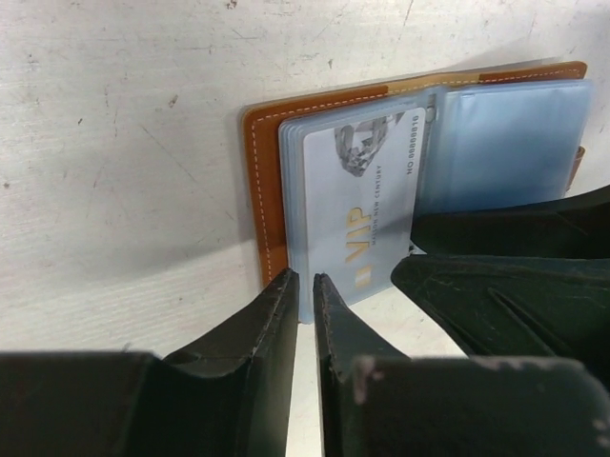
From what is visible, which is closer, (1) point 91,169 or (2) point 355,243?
(1) point 91,169

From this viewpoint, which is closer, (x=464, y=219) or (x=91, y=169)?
(x=91, y=169)

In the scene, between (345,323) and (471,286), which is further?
(471,286)

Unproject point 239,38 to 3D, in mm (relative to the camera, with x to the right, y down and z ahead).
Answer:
(-20, -58, 126)

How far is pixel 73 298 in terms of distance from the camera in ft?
0.478

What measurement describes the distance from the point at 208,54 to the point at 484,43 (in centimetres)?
11.5

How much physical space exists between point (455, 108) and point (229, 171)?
0.298 ft

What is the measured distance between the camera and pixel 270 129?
14.3cm

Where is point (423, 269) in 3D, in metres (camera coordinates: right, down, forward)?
(0.045, 0.016, 0.153)

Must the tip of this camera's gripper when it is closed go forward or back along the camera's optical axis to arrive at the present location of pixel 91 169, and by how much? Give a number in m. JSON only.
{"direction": "back", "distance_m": 0.022}

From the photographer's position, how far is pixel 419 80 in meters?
0.161

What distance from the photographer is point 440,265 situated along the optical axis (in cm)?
15.0

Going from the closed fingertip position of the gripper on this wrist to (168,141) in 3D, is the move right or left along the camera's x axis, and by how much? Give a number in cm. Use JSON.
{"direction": "left", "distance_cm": 4.3}

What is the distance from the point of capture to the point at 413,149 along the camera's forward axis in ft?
0.540

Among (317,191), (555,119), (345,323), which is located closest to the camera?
(345,323)

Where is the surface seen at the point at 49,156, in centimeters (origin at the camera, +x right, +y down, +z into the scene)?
(-7.3, -2.1, 12.0)

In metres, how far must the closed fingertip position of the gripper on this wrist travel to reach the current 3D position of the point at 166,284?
0.054

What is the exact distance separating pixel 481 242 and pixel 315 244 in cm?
8.0

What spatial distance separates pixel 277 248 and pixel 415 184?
64 millimetres

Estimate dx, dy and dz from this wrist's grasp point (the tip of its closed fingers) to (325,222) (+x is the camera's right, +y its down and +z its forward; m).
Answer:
(0.008, -0.021, 0.011)

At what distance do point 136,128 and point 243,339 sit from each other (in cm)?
7.8

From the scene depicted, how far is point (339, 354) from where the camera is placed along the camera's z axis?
7.5 cm

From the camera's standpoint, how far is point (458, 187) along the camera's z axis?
181mm

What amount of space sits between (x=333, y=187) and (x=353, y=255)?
0.037 m

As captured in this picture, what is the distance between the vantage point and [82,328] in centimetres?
15.3

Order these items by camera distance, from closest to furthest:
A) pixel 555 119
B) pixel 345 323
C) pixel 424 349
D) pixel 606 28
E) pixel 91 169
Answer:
pixel 345 323 < pixel 91 169 < pixel 555 119 < pixel 606 28 < pixel 424 349

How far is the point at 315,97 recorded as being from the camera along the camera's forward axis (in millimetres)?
143
